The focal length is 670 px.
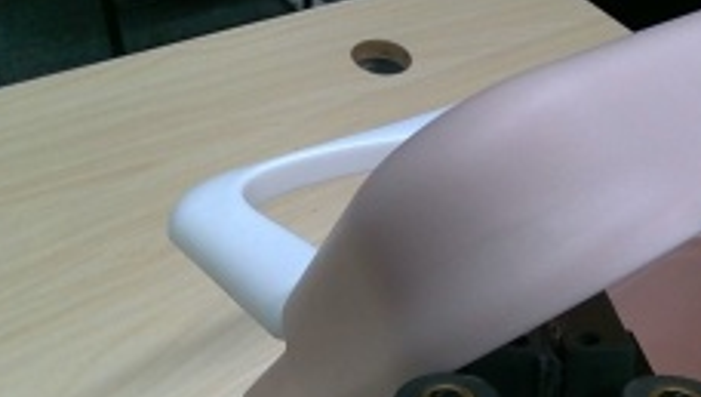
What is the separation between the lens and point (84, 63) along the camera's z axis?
5.046ft

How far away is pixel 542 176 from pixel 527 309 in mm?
15

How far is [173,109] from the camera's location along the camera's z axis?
49.6 cm

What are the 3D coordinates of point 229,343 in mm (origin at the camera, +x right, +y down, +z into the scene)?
(-64, 78, 366)

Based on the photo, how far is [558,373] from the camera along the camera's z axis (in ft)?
0.259

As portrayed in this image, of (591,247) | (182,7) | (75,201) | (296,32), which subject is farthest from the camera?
(182,7)

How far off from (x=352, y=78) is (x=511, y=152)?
1.555ft

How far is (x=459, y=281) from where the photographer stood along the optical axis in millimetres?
75

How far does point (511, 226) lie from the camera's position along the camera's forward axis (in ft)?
0.238

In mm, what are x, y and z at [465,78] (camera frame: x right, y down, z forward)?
(96, -99, 553)

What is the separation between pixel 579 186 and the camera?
2.84 inches

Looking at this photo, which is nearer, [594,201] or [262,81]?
[594,201]

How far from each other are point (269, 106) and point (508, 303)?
44.6 cm

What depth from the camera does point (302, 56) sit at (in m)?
0.552

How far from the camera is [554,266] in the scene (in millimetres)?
72

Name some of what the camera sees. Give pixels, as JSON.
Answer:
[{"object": "white handle", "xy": [256, 223]}]

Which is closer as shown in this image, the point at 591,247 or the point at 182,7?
the point at 591,247

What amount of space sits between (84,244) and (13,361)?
7.8 centimetres
